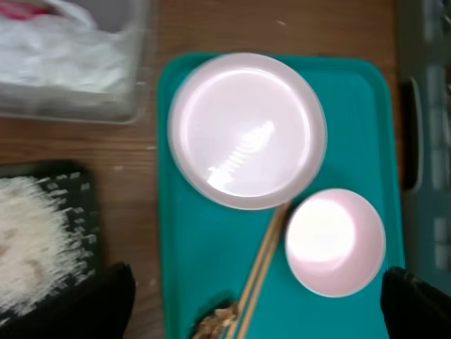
claw alignment to the white tissue at pixel [50, 51] (centimetres; positive means right and down):
[-21.3, -4.5]
left or right the teal tray at pixel [211, 234]:
left
Euclidean distance to the pinkish bowl at pixel [334, 234] from fingertips (centimetres):
31.4
